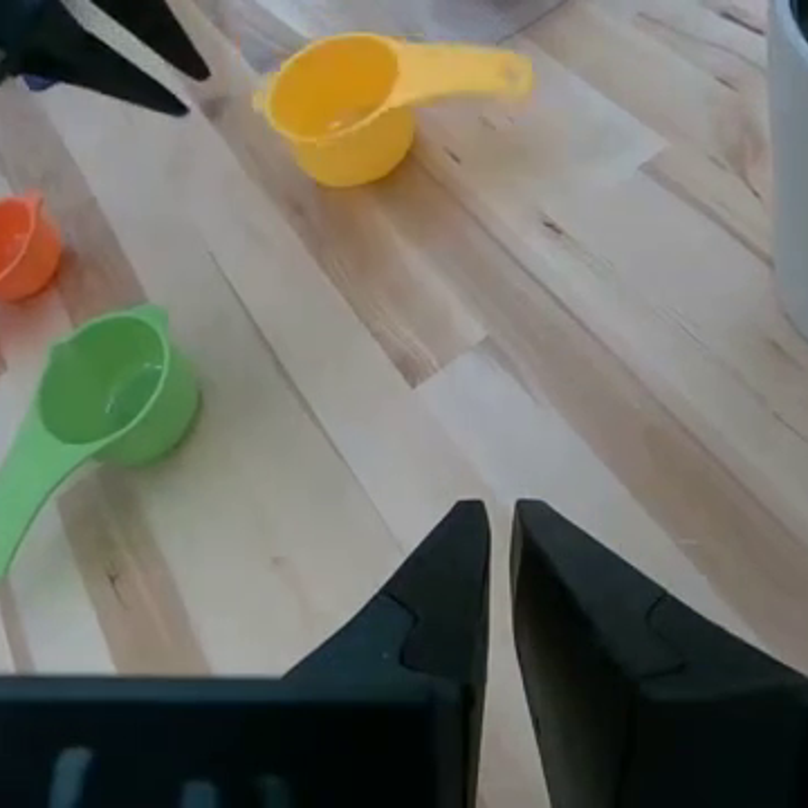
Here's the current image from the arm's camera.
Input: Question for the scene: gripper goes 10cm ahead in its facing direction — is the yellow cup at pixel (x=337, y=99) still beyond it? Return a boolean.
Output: True
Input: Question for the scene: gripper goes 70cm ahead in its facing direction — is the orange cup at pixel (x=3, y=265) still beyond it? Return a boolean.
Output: False
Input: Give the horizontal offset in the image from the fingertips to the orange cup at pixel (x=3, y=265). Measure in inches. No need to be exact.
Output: 10in left
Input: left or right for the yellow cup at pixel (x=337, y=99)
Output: Left
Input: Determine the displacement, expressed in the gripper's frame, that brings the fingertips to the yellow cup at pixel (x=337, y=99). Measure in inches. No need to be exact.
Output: 3in left; 3in up; 14in forward
